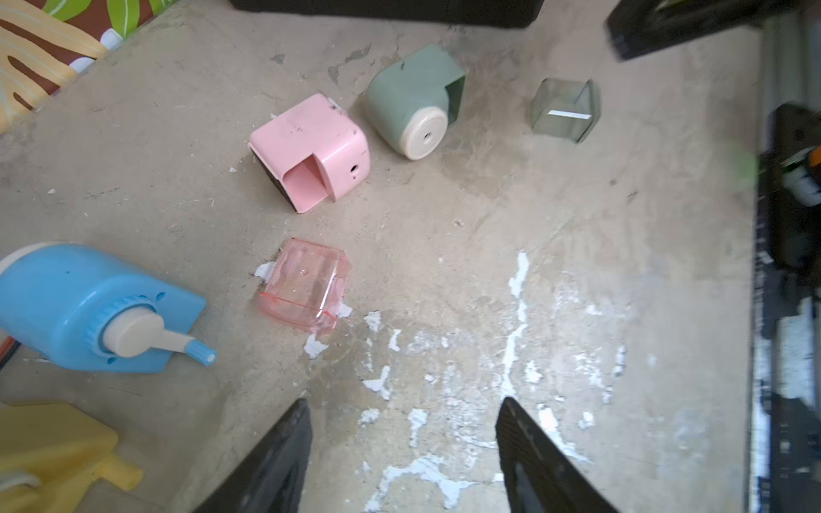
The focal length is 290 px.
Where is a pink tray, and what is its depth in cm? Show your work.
Position in the image: (304, 285)
Endpoints: (272, 269), (343, 299)
Span in the image = √((343 − 272)² + (299 − 269)²) = 77 px
Real span ≈ 6.4 cm
Distance = focal length × real span / span in the image = 290 × 6.4 / 77 = 24.1 cm
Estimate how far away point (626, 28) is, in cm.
13.5
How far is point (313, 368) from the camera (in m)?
0.22
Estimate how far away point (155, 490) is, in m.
0.19
